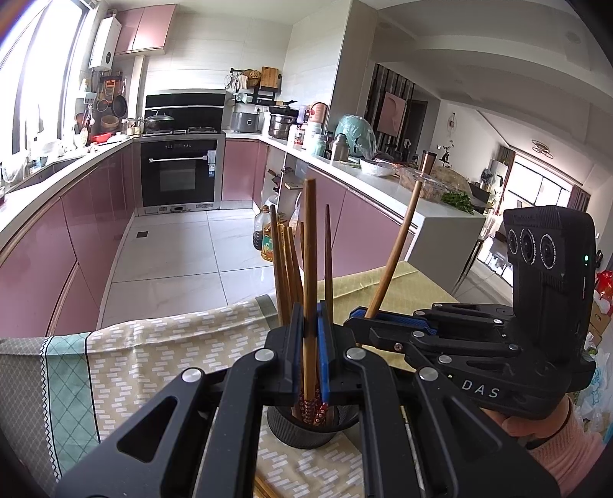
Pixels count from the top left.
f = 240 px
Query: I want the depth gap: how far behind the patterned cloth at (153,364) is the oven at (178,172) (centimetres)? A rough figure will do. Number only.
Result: 165
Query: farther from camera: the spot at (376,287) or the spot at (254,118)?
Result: spot at (254,118)
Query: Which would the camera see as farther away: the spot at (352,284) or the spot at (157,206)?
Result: spot at (157,206)
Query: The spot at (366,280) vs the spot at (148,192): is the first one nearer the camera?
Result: yes
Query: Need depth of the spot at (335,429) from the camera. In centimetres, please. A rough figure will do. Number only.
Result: 13
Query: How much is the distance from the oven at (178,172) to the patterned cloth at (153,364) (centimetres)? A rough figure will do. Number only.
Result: 211
